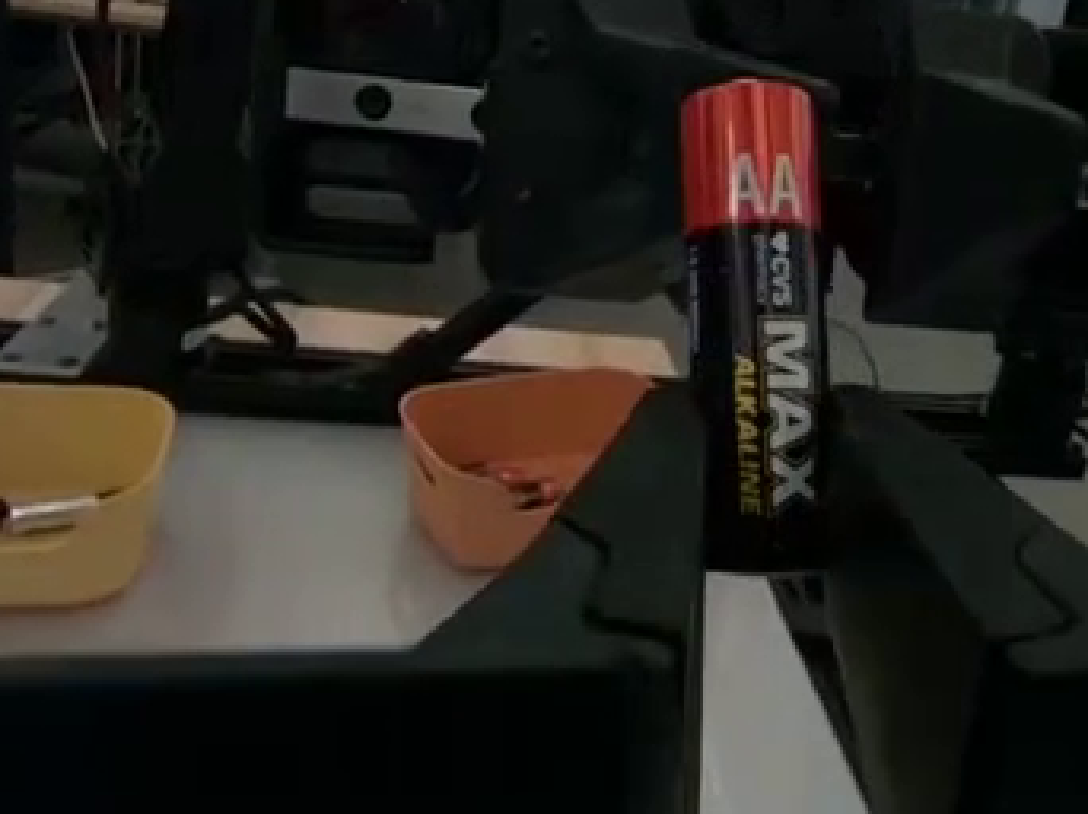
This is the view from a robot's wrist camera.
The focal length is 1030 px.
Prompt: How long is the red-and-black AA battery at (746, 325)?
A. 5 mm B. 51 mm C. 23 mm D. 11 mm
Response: B.

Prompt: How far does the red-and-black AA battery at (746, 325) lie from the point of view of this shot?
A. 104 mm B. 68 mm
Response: A.

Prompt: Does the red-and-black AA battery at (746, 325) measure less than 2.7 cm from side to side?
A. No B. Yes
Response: B.

